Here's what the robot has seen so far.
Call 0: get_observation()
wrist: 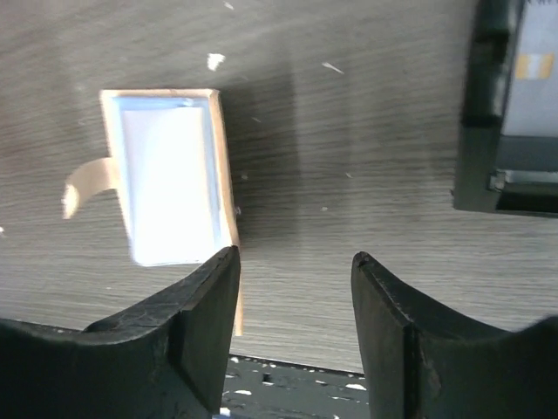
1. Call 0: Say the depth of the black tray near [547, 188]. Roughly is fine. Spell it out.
one hundred seventeen millimetres
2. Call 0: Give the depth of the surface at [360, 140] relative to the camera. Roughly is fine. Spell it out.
one hundred eighty millimetres
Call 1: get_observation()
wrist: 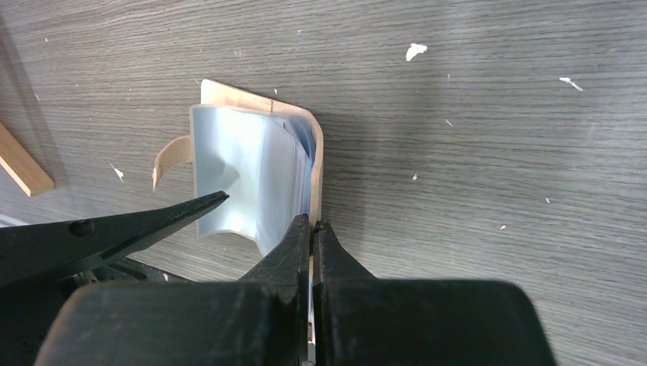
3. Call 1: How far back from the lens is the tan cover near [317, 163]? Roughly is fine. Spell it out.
one hundred thirty-nine millimetres
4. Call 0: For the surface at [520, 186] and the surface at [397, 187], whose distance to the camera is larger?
the surface at [397, 187]
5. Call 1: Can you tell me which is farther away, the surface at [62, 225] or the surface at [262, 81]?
the surface at [262, 81]
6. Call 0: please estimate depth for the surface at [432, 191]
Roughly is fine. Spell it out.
one hundred seventy-three millimetres
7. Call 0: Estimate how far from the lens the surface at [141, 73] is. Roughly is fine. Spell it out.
two hundred twenty-four millimetres
